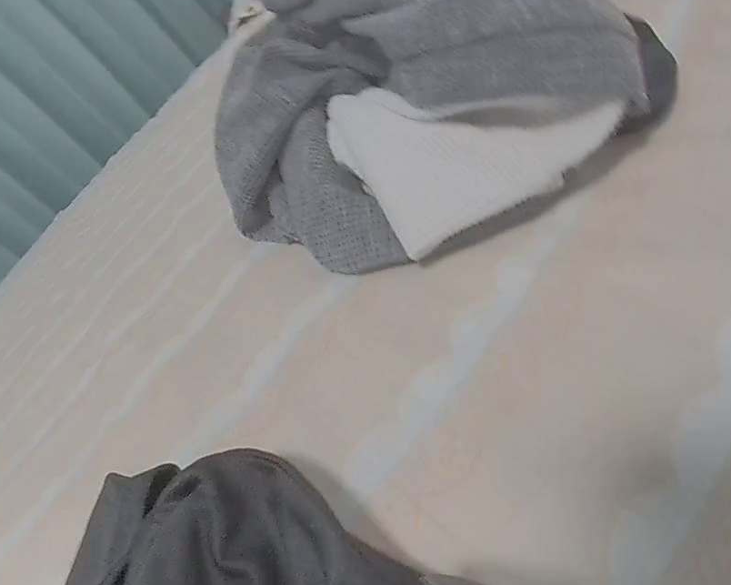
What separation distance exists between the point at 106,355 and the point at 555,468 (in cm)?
28.2

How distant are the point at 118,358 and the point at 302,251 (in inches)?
5.65

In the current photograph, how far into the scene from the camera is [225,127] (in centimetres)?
26.7

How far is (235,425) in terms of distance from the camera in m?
0.185

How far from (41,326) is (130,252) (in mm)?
149

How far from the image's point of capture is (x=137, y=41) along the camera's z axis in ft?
3.755

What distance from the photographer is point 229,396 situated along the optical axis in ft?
0.650

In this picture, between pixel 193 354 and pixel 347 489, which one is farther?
pixel 193 354

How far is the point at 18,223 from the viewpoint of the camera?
107.4cm

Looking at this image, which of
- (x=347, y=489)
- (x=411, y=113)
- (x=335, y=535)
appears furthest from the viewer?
(x=411, y=113)

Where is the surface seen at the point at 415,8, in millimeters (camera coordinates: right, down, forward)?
(23, -98, 160)

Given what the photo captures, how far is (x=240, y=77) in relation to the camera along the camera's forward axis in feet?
0.863

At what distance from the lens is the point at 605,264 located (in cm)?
15.6

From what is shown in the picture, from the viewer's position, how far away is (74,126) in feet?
3.610

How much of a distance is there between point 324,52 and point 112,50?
1220mm

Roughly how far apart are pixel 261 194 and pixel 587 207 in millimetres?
164

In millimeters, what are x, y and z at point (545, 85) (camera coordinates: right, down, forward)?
(62, -68, 157)

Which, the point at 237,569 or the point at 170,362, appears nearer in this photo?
the point at 237,569

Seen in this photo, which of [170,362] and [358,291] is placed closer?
[358,291]

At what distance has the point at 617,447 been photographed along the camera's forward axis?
0.118 metres

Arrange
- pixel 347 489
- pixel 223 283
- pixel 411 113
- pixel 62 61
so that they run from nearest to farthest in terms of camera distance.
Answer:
pixel 347 489 → pixel 411 113 → pixel 223 283 → pixel 62 61

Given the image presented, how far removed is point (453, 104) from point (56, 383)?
32.6 cm

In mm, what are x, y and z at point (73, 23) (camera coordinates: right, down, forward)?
(-712, -761, 1020)
